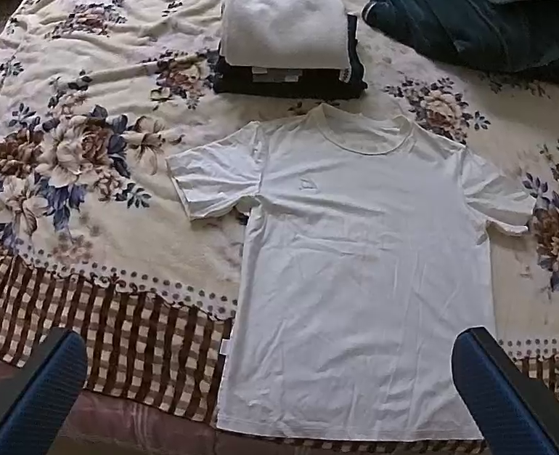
Of the two, point <62, 6> and point <304, 26>, which one is farther back? point <62, 6>
Is point <331, 427> out past 50 cm from the camera? yep
Is distance camera to point <128, 224> smaller than 100 cm? yep
What's the distance between point <104, 120> and point <423, 256>? 67.3 cm
How far from point <331, 427> is point <304, 26>? 71.0 cm
What depth would a depth sensor at the camera report for point <104, 120>? 83.7 cm
